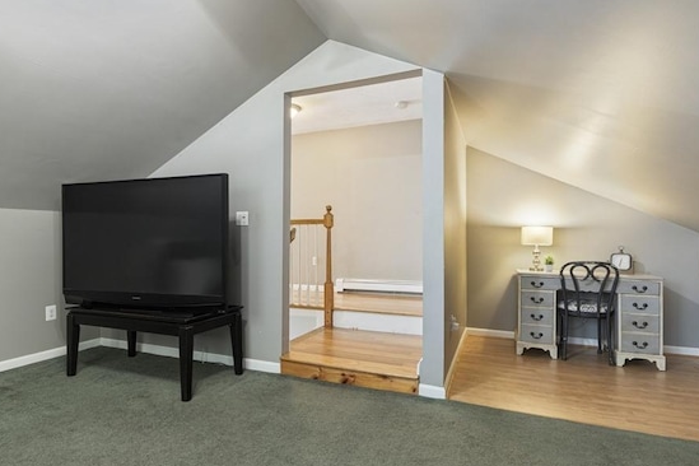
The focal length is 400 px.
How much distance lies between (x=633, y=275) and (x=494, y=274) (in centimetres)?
121

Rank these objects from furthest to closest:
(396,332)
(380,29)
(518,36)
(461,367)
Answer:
(396,332) → (461,367) → (380,29) → (518,36)

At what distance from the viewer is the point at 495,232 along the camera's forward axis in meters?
4.53

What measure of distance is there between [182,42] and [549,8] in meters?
1.94

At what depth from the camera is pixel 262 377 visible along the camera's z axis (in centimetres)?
296

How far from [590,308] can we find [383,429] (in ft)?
8.33

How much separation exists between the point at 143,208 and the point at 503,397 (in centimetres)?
284

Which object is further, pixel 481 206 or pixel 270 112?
pixel 481 206

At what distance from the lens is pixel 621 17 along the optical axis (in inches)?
57.7

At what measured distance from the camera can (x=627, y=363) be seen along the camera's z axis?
11.8 ft

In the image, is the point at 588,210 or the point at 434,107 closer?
the point at 434,107

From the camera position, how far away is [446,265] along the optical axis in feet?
9.23

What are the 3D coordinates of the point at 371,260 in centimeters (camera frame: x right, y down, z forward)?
(29, 39, 570)

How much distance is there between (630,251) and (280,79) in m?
3.69

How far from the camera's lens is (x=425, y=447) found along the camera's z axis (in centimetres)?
200

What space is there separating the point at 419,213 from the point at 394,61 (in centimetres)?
286

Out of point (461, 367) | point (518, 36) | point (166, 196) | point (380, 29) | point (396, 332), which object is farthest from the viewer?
point (396, 332)

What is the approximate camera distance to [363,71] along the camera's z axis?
290 centimetres

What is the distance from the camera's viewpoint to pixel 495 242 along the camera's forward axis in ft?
14.8

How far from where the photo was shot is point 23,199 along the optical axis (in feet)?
9.92

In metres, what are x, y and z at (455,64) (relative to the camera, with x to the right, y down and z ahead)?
(0.63, -1.02, 2.52)

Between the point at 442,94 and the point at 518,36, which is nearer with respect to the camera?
the point at 518,36

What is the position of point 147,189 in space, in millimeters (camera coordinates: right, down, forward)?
(-1485, -321, 2884)
